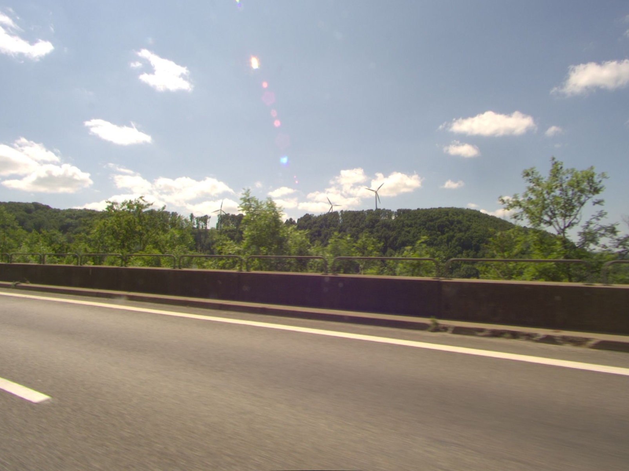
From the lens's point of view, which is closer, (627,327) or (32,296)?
(627,327)

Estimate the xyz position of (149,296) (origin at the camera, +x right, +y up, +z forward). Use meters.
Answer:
(-4.54, -1.62, 10.61)

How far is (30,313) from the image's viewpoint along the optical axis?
8.83 meters

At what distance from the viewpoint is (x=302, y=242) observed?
48.2 ft

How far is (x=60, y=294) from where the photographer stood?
12186 mm

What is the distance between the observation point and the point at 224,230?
21897 millimetres

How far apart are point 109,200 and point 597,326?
30909mm

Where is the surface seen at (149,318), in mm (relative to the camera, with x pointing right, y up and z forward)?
(-3530, -1717, 8233)

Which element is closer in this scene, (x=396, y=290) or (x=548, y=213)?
(x=396, y=290)

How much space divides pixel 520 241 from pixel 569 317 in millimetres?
15067

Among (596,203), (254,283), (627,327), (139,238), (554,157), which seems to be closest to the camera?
(627,327)

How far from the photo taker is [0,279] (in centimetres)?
1602

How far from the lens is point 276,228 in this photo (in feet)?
52.0

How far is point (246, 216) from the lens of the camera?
1718cm

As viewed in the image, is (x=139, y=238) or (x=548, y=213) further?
(x=139, y=238)

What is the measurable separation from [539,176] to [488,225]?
516 centimetres

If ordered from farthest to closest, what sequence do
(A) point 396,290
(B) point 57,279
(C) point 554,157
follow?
(C) point 554,157
(B) point 57,279
(A) point 396,290

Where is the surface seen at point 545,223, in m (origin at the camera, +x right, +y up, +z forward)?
(11.75, 0.57, 19.71)

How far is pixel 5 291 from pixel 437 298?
14.0 meters

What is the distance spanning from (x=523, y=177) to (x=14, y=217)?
104ft

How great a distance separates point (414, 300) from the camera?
24.9ft

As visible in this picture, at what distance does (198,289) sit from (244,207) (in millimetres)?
5358

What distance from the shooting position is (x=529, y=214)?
19668mm
